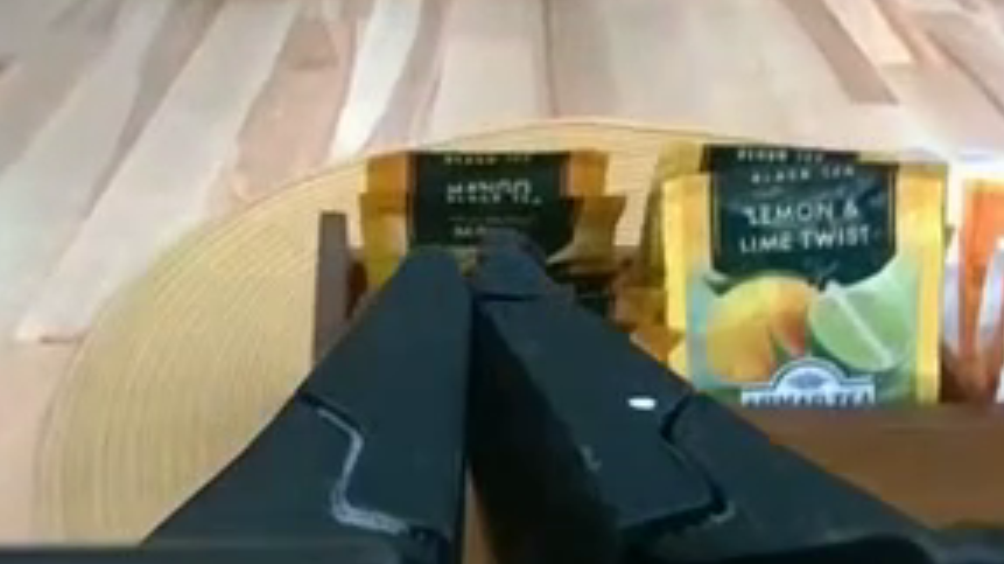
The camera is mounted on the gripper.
Does the yellow sachet at (802, 250) have a width larger than 4.4cm? Answer in JSON.
=> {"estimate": true}
What depth does the camera see the yellow sachet at (802, 250) at? Use cm. Answer in JSON.
=> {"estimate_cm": 26.5}
